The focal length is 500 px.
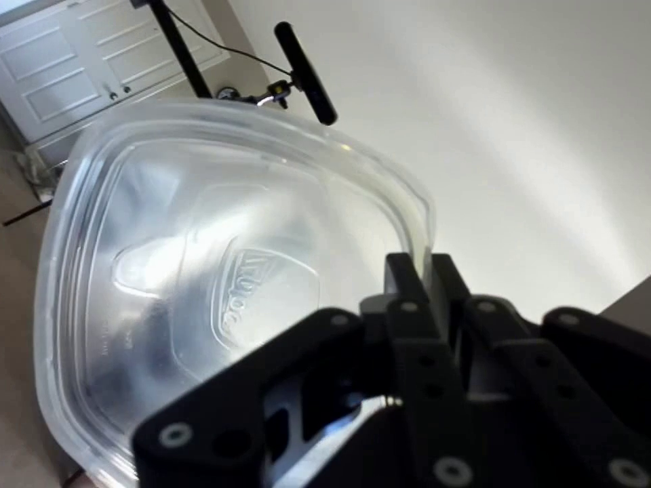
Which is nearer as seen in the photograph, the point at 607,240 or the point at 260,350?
the point at 260,350

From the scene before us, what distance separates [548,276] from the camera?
2.298 feet

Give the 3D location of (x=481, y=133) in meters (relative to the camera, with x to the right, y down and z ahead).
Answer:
(0.225, -0.160, 0.713)

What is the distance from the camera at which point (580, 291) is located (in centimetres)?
65.6

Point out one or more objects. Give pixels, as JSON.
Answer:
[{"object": "clear bowl", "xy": [222, 257]}]

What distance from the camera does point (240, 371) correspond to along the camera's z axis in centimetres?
10.3

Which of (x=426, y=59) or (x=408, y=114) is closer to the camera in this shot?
(x=426, y=59)

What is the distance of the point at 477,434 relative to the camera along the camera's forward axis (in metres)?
0.08

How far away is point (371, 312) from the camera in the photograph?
136 millimetres

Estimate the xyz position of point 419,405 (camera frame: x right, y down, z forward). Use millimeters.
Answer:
(16, 28, 85)

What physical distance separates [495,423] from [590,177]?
56.8 cm

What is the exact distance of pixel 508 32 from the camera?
0.60m

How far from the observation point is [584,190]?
1.929 feet

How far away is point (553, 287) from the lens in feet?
2.30

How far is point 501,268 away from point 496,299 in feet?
2.31

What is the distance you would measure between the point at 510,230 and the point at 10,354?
2.31 meters

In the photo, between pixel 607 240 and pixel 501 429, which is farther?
pixel 607 240
